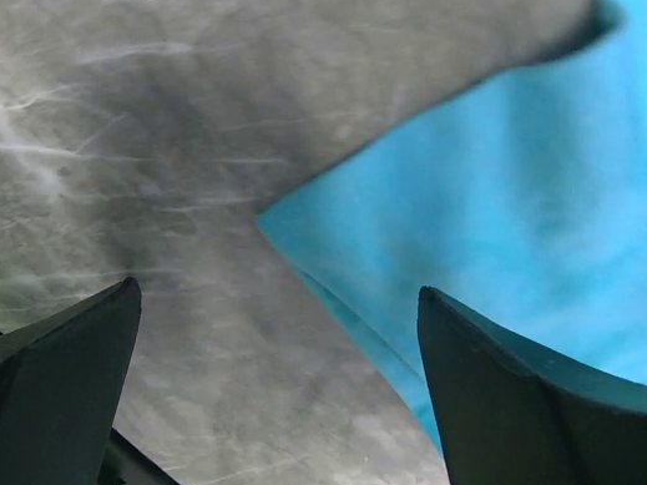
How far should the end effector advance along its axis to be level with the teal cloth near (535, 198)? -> Roughly 0.8 inches.
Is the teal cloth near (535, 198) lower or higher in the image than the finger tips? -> Higher.
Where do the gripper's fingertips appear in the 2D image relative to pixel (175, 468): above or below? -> Above.
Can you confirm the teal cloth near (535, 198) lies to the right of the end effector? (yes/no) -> Yes.
